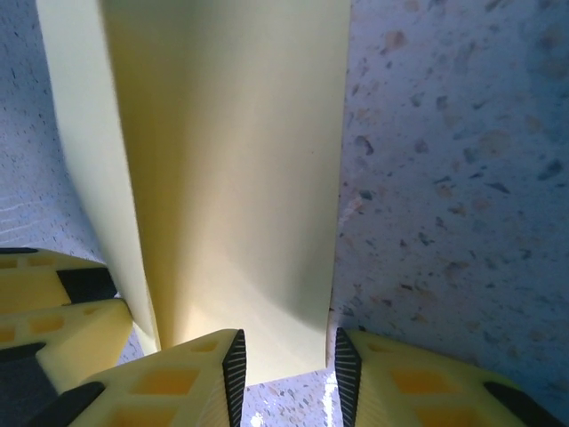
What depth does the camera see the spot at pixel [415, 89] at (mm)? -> 62 mm
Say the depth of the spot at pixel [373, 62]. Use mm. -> 65 mm
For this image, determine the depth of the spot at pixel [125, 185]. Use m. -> 0.143 m
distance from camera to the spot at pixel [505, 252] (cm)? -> 6.1 cm
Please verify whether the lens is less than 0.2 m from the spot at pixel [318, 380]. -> yes
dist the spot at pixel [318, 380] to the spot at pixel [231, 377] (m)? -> 0.039 m
